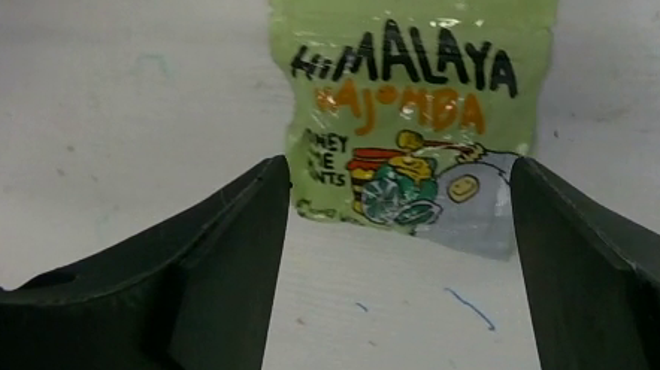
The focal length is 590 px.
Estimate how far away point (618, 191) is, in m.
0.186
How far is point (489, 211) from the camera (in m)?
0.192
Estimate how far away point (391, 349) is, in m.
0.237
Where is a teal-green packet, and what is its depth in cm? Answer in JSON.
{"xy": [414, 61], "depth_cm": 17.7}
